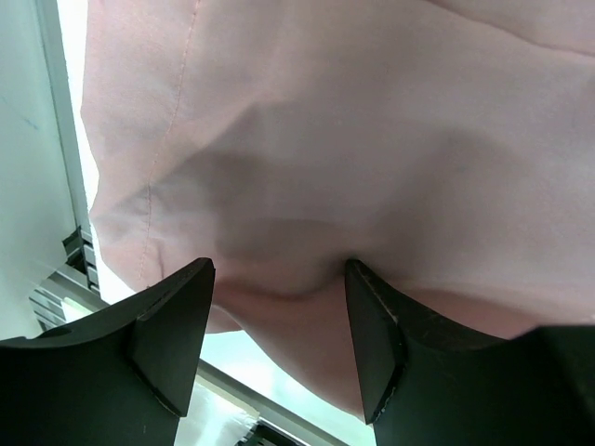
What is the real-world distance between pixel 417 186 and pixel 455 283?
0.040m

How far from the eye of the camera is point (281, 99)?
117 millimetres

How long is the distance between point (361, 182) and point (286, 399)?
0.197m

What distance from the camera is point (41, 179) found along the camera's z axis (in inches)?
10.42

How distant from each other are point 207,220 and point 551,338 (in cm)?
13.4

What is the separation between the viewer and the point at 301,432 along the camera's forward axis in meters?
0.295

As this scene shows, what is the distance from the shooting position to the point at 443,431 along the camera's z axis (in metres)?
0.060

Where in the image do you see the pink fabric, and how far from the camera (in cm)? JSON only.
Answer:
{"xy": [352, 138], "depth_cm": 11.6}

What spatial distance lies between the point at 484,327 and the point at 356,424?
0.145m

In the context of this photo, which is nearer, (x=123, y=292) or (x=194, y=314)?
(x=194, y=314)

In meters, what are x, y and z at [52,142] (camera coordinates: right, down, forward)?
(-0.167, -0.059, 0.253)

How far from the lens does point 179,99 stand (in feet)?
0.436

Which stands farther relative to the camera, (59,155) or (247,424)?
(247,424)

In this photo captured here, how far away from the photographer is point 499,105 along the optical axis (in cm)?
9.6

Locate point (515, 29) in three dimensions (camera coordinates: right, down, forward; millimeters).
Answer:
(54, -47, 87)

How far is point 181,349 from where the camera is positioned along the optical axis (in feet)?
0.363

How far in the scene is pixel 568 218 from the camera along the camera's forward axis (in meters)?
0.104

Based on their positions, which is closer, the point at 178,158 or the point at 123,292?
the point at 178,158
